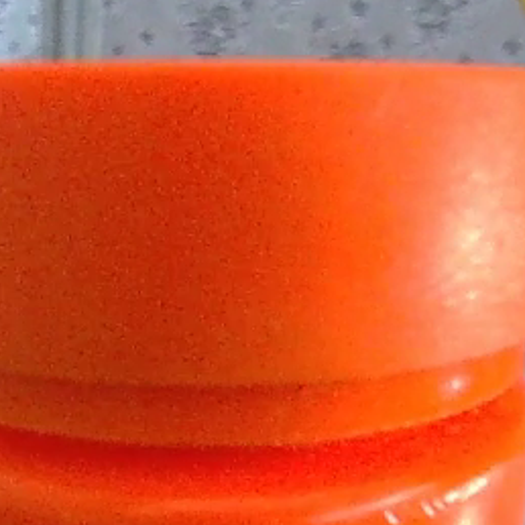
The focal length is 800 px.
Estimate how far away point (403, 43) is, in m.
0.598
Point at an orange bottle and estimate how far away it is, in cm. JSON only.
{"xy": [206, 314], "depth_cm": 4.0}
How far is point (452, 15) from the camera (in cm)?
57.4
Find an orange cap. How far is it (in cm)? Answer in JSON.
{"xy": [206, 253], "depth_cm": 3.8}
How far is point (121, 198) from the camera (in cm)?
3.8
